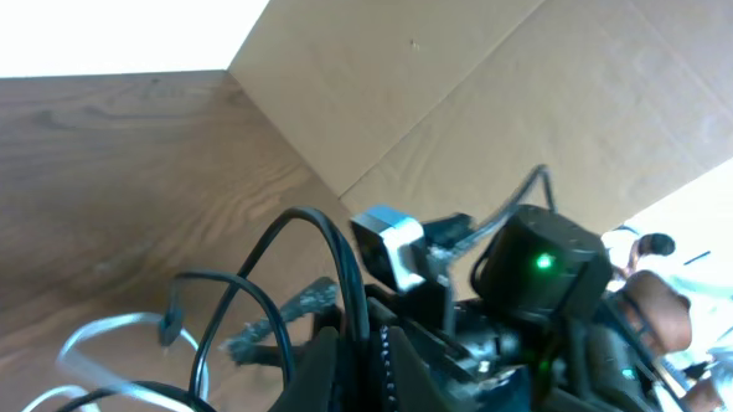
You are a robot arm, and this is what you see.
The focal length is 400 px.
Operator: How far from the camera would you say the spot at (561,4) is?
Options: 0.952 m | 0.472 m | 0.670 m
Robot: 0.670 m
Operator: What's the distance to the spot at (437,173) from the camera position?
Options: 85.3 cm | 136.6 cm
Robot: 85.3 cm
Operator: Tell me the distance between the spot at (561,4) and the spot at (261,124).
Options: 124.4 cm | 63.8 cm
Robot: 63.8 cm
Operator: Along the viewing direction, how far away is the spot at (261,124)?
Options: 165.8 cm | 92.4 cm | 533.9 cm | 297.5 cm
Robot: 92.4 cm
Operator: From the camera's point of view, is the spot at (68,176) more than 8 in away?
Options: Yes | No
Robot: Yes
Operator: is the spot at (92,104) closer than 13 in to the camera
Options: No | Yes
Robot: No
